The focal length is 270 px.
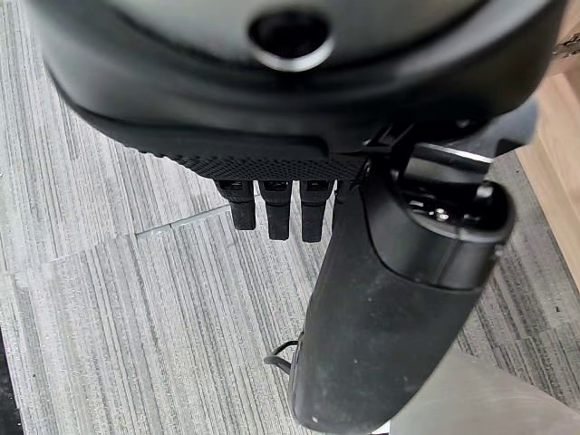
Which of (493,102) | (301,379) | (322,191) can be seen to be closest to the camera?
(493,102)

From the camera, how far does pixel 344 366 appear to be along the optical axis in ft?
0.215

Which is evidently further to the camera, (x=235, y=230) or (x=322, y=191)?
(x=235, y=230)

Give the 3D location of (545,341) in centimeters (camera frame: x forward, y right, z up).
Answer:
(48.1, 42.5, -19.9)

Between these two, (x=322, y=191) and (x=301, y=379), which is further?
(x=322, y=191)

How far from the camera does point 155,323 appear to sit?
1.820 feet

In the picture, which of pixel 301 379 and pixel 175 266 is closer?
pixel 301 379

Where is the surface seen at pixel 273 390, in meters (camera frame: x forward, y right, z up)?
(0.517, -0.056, -0.304)

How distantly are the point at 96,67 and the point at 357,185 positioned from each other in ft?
0.172

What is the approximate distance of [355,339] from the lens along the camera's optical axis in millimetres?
62

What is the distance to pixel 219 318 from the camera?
544mm

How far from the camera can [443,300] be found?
0.053 metres

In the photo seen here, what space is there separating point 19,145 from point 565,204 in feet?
3.848

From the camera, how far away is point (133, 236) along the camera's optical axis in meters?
0.586

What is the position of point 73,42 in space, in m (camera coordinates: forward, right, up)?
(0.043, -0.036, 0.029)

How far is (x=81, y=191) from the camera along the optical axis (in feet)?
2.012

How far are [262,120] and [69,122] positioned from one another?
831 millimetres

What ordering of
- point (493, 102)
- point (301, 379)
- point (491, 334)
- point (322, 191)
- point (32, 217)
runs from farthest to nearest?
point (32, 217), point (491, 334), point (322, 191), point (301, 379), point (493, 102)

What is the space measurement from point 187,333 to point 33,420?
36.4cm

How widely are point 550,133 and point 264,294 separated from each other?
0.599m

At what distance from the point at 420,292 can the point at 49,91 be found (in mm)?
946

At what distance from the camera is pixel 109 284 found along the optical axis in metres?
0.576

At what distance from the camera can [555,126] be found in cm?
47.5
